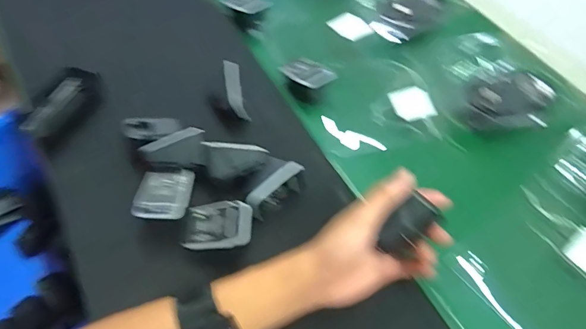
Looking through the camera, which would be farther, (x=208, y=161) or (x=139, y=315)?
(x=208, y=161)

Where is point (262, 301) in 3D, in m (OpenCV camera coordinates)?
(-0.026, 0.121, 0.340)

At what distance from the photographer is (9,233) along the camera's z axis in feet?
2.235

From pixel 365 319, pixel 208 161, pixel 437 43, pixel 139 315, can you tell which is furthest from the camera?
pixel 437 43

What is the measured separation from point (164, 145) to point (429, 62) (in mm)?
373

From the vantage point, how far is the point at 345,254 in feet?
1.129

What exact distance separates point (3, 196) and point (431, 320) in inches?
29.00

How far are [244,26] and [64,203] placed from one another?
1.144 ft

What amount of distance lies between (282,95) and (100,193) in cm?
26.9

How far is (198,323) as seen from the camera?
1.038ft

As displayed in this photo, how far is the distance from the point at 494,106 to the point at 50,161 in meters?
0.564

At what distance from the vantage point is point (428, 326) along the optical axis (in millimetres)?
372

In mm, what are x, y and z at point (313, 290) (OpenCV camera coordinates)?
(18, 112, 344)

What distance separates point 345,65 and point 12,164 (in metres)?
0.604

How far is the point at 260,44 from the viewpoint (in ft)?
1.909

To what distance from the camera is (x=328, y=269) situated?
1.127ft

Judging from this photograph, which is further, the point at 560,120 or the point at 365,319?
the point at 560,120

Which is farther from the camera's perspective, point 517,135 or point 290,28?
point 290,28

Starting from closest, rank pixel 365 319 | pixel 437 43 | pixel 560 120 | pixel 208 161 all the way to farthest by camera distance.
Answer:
pixel 365 319 → pixel 208 161 → pixel 560 120 → pixel 437 43

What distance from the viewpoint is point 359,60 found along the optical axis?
1.831 ft

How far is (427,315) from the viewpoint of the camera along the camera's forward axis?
374 mm

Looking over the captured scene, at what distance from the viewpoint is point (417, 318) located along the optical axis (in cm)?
37.4

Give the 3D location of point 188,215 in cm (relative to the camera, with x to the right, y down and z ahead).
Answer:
(-10.9, 5.3, 40.3)
